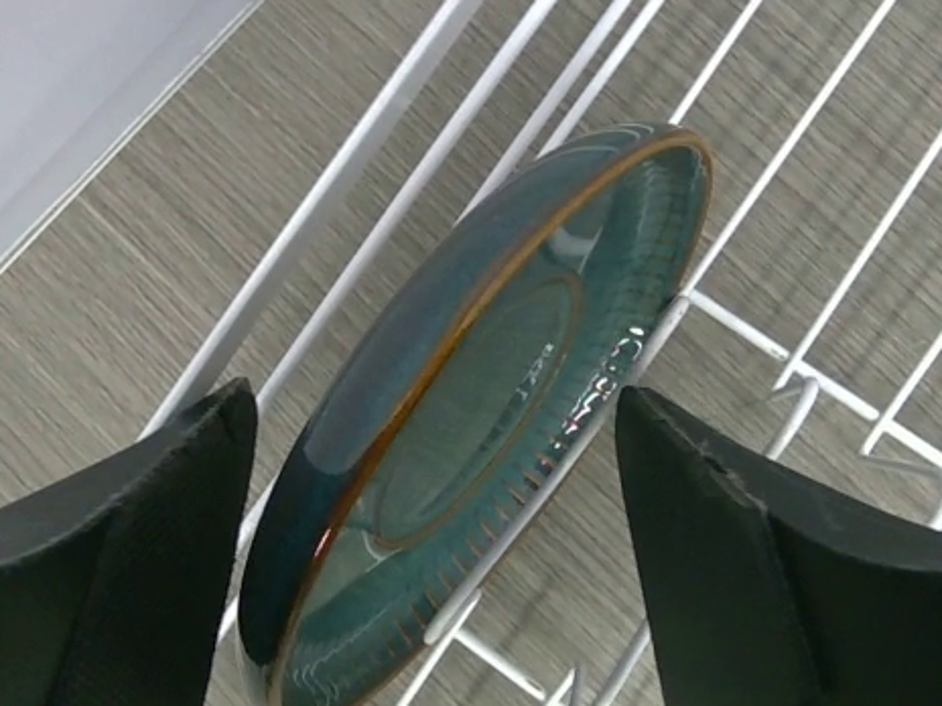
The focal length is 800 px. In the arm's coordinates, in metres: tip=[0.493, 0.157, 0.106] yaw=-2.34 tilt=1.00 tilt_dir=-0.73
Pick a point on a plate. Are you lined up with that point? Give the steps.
Plate: at (407, 526)
Where the gripper would land, going straight down: (442, 406)
Offset right in the picture ~ -0.010 m
Offset up in the picture ~ -0.026 m
Picture right, in the arm's axes = (cos(yaw), sin(yaw)) = (cos(-2.34), sin(-2.34)) = (-0.696, -0.718)
Picture up, in the arm's axes = (-sin(yaw), cos(yaw)) = (0.718, -0.696)
Move = offset right * picture right + offset up * picture up = -0.010 * (-0.696, -0.718) + (-0.026) * (0.718, -0.696) = (-0.012, 0.025) m
New position = tip + move = (0.493, 0.157) + (-0.012, 0.025) = (0.481, 0.182) m
Length of the move = sqrt((-0.012)**2 + 0.025**2) = 0.028 m
Lined up (within 0.02 m)? 0.028 >= 0.02, so no
